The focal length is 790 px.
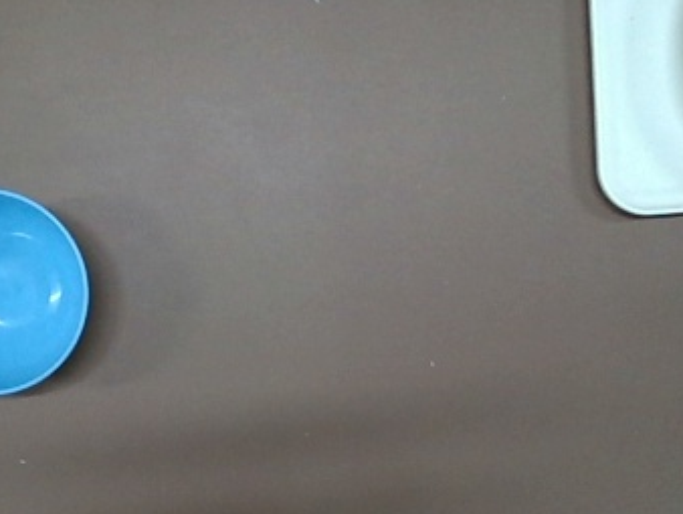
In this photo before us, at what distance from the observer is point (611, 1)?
1.896ft

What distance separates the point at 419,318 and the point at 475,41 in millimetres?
196

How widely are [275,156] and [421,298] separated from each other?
14.2cm

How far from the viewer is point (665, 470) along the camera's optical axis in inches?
22.67

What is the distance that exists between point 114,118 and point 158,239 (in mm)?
90

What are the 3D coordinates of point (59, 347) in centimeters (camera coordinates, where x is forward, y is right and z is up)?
(51.2, -19.2, -6.1)

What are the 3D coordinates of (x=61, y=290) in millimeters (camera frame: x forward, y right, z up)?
(522, -193, -23)

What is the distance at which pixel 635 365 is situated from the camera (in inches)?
22.65

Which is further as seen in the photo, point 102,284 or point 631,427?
point 631,427

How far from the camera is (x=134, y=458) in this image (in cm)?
54.0

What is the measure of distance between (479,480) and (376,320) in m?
0.136

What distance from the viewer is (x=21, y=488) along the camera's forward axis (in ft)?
1.745

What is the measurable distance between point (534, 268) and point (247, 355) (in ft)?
0.690

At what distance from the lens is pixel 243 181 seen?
1.805 feet

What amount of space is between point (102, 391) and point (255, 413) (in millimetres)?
111

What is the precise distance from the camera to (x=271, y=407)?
55.0 centimetres

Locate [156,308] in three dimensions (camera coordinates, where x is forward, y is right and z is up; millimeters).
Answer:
(543, -131, -36)

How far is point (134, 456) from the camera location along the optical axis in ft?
1.772

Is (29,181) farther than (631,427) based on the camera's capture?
No

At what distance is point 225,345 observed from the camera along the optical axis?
1.796ft
